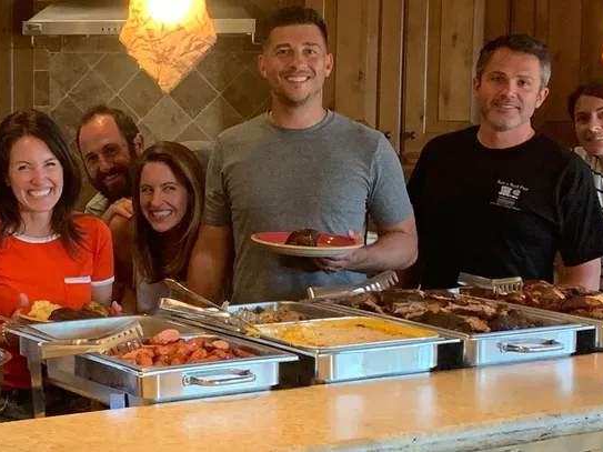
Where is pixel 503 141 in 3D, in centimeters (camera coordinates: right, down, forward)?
(62, -26, 312)

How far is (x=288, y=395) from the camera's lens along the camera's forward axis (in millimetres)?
1861

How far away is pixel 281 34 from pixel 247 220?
0.55 m

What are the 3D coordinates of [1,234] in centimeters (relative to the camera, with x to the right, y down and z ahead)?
(-78, 2, 258)

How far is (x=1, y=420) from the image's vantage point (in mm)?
2137

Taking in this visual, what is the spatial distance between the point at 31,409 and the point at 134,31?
1.59m

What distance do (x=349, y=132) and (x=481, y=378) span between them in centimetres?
109

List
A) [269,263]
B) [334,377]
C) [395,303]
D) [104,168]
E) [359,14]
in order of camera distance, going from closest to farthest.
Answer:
[334,377] → [395,303] → [269,263] → [104,168] → [359,14]

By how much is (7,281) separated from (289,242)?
0.74m

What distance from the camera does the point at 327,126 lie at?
9.65ft

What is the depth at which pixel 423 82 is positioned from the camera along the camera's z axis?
5014 millimetres

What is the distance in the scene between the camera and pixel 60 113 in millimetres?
5250

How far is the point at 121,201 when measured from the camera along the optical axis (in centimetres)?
326

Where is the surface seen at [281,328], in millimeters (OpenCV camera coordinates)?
(-44, 224, 2200)

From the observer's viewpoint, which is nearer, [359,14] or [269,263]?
[269,263]

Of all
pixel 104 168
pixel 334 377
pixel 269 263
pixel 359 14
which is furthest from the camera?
pixel 359 14

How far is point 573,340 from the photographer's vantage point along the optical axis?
226 centimetres

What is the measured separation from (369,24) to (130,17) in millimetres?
1863

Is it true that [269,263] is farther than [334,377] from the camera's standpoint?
Yes

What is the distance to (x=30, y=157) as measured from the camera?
2607mm

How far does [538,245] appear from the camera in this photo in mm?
3052

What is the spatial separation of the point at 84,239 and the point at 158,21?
97 centimetres

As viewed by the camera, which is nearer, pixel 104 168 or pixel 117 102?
pixel 104 168
